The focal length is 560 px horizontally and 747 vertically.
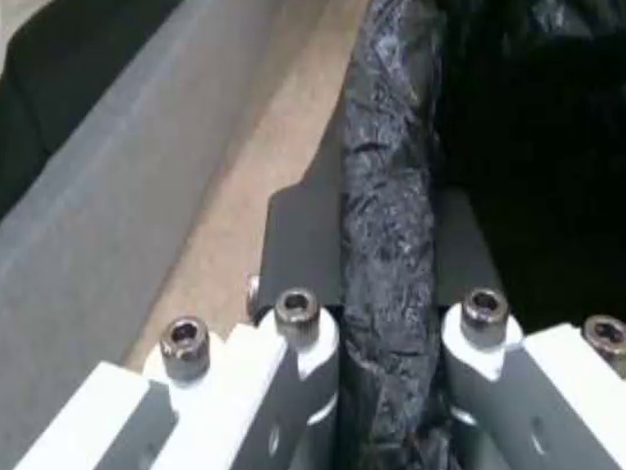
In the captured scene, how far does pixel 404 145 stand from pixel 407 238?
16 millimetres

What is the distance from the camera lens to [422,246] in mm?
103

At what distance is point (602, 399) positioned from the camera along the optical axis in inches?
2.94

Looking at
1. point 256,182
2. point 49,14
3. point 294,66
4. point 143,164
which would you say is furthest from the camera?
point 294,66

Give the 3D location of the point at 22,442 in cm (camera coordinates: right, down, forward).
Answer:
(-26.4, 14.1, 52.0)

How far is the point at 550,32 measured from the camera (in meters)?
0.154

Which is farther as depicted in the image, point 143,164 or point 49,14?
point 143,164

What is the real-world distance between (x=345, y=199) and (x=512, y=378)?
4.0 cm

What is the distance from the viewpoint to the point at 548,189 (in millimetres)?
189

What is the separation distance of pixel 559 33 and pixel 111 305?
0.537 meters

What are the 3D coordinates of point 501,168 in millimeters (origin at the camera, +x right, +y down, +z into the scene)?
(61, -16, 181)

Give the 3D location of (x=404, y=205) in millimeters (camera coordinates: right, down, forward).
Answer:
(17, -4, 106)

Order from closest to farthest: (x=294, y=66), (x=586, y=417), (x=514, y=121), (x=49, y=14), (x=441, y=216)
1. (x=586, y=417)
2. (x=441, y=216)
3. (x=514, y=121)
4. (x=49, y=14)
5. (x=294, y=66)

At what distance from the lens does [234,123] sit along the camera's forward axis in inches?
33.39

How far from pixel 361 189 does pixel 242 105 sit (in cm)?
79.3

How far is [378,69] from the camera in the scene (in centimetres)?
11.6

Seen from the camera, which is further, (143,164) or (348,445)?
(143,164)

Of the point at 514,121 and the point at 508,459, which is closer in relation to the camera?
the point at 508,459

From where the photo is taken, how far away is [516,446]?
0.089 meters

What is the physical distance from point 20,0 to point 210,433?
44.6cm

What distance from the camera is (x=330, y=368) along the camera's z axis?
97 mm

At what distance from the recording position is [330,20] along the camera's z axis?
3.347ft

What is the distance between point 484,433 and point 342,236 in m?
0.036
